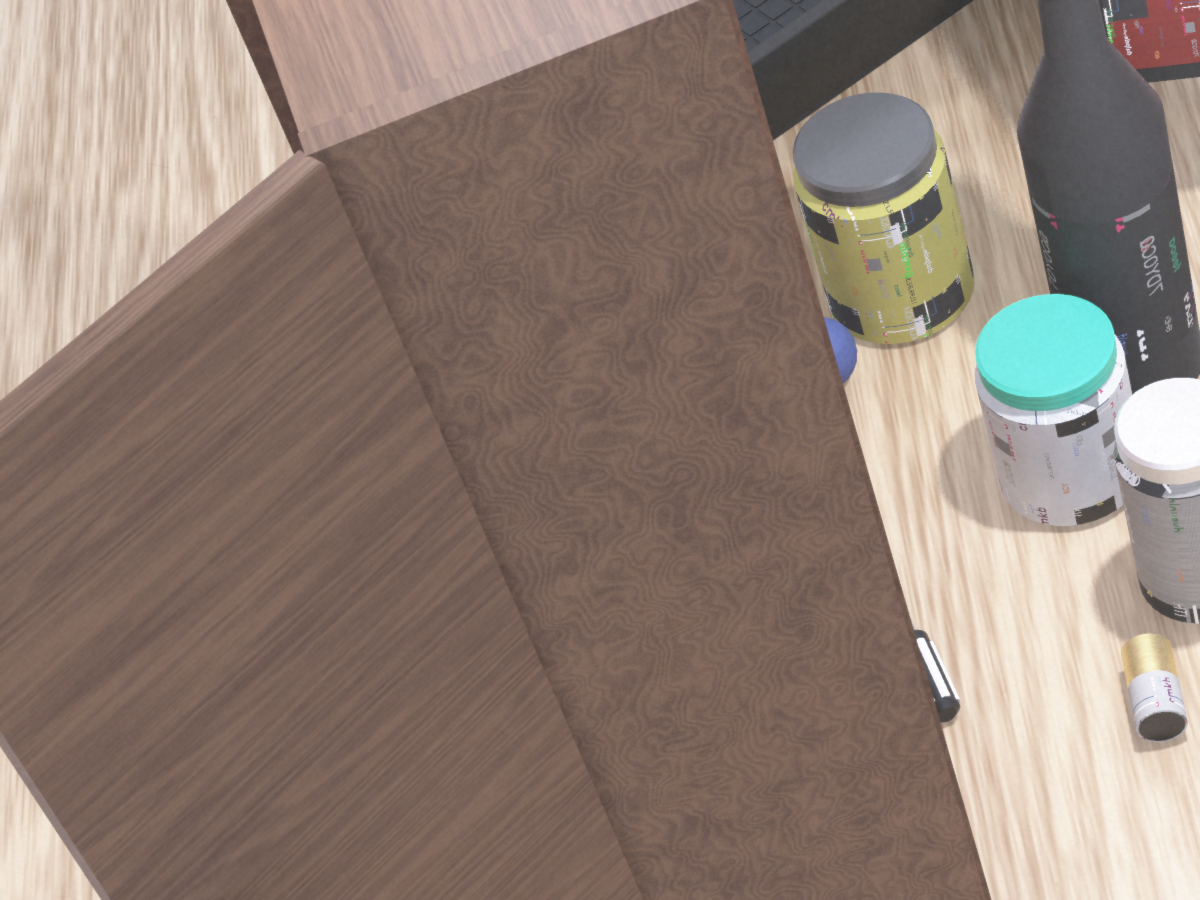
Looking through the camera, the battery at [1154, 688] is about 5.2 feet away.
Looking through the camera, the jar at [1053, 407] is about 5.3 feet away.
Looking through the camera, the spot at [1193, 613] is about 5.3 feet away.
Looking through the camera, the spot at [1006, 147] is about 6.2 feet away.
